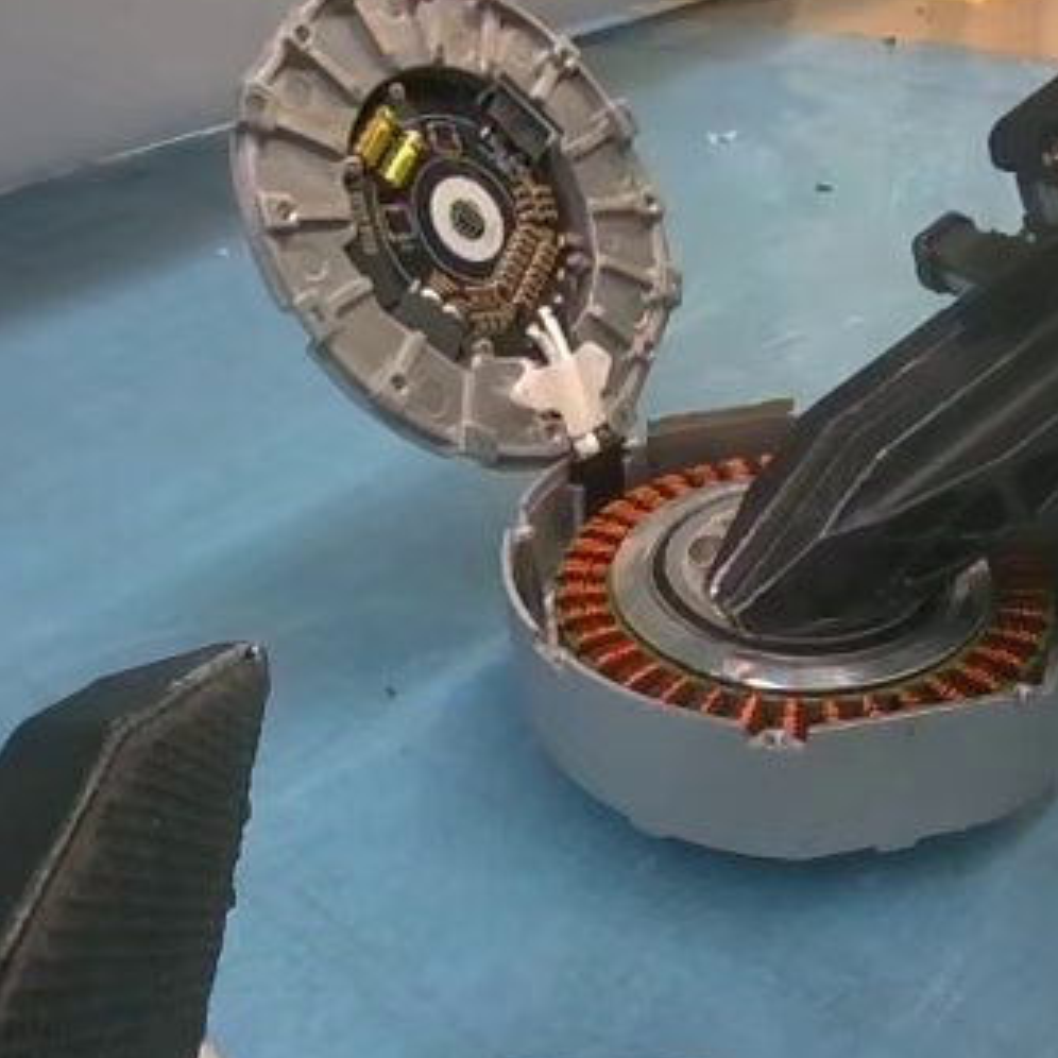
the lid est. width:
9.1 cm
